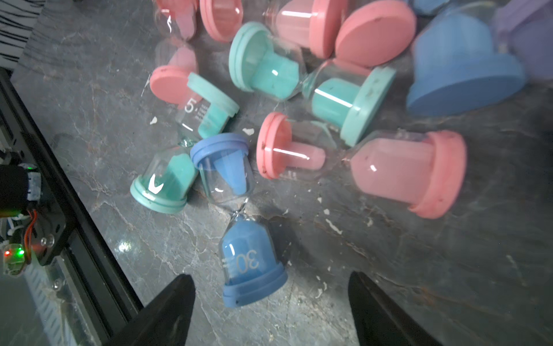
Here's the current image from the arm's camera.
how much left or right till im lined up with the blue hourglass at pixel (240,221)
1. left 2.3 centimeters 2. right 2.3 centimeters
1. left 2.3 centimeters
What depth does the camera see the blue hourglass at pixel (240,221) at?
1. 13.4 centimeters 2. 28.7 centimeters 3. 2.9 centimeters 4. 6.2 centimeters
1. 13.4 centimeters
